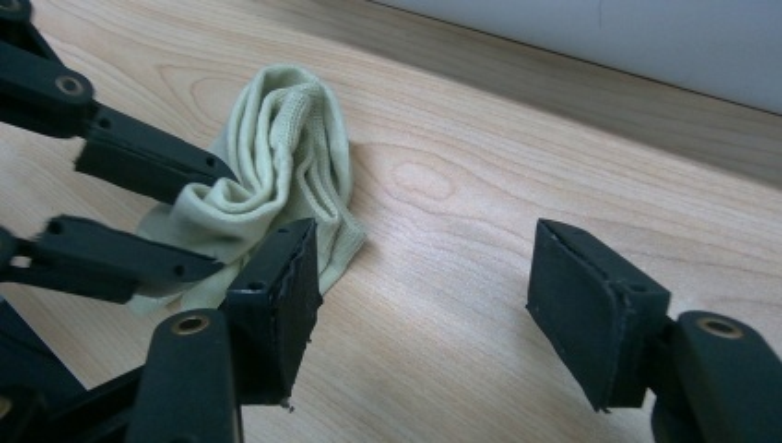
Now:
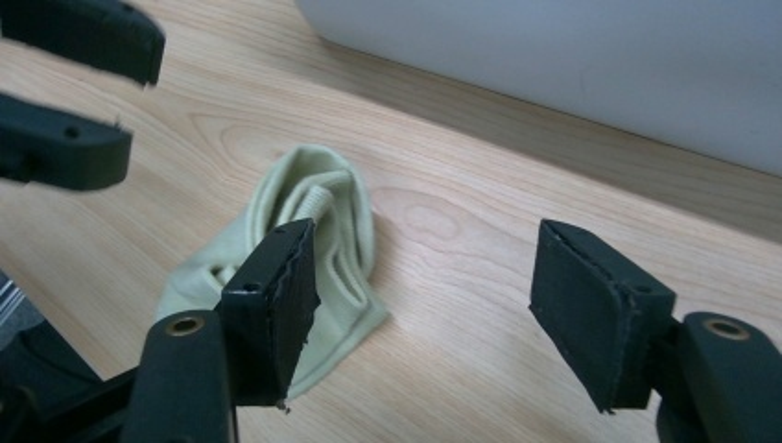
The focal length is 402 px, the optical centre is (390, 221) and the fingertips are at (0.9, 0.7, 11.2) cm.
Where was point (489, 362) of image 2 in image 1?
[485, 336]
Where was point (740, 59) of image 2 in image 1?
out of view
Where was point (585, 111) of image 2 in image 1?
[599, 54]
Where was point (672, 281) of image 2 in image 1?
[697, 245]
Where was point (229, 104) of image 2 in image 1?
[201, 54]
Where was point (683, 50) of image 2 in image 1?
out of view
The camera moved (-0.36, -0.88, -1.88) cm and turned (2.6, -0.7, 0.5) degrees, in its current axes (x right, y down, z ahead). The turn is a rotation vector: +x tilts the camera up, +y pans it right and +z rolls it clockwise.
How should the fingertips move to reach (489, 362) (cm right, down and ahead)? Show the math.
Same point in image 1: (485, 336)
Lens distortion: small
Corrected for the turn = (485, 336) rotated by (-2.6, 0.7, -0.5) degrees = (493, 356)
Disparity in y = 356 - 362 = -6 px, too small to triangulate
Depth by eye ≈ 14.1 cm
Right of the camera = (x - centre x) · depth / focal length = (489 - 390) · 14.1 / 402 = 3.5 cm
Down from the camera = (y - centre y) · depth / focal length = (362 - 221) · 14.1 / 402 = 4.9 cm
From the fingertips = (right, down, depth) - fingertips = (3.5, 4.9, 14.1) - (0.9, 0.7, 11.2) = (2.6, 4.2, 2.9) cm
Would closing now pinch that exact spot? no
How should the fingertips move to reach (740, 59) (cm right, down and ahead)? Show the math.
Same point in image 1: out of view, so can't triangulate
Depth by eye ≈ 10.8 cm
Right of the camera = (x - centre x) · depth / focal length = (740 - 390) · 10.8 / 402 = 9.4 cm
Down from the camera = (y - centre y) · depth / focal length = (59 - 221) · 10.8 / 402 = -4.4 cm
From the fingertips = (right, down, depth) - fingertips = (9.4, -4.4, 10.8) - (0.9, 0.7, 11.2) = (8.5, -5.1, -0.4) cm
Would closing now pinch that exact spot? no
